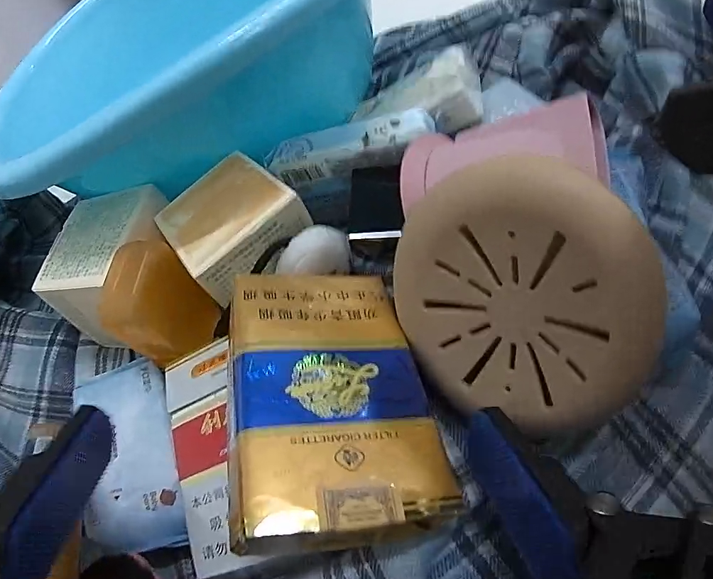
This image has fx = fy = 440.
What's the distance from my viewpoint to the gold cigarette pack @ (337,430) (mm)? Leave out the unit.
=> 103
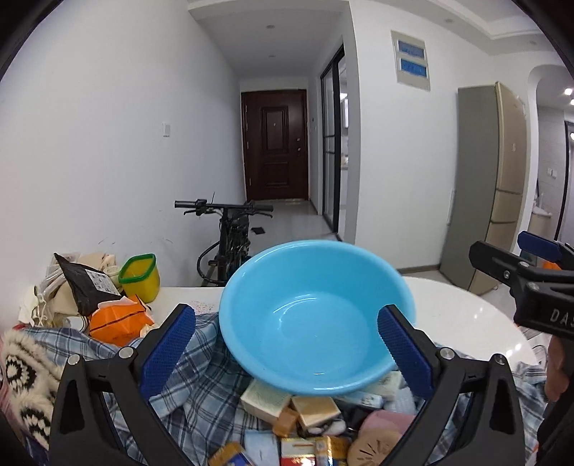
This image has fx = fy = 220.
What's the distance from my viewpoint to the spot at pixel (427,261) (mm)? Leave out the unit.
=> 1821
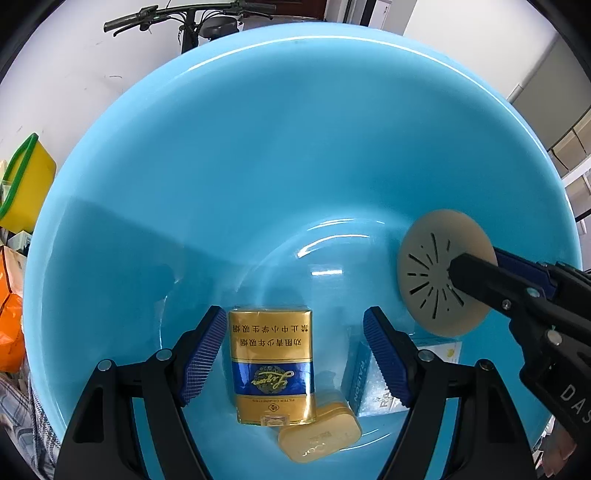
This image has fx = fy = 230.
What's the distance from my viewpoint to the spot at pixel (417,127) (mm)? Leave out the unit.
=> 84
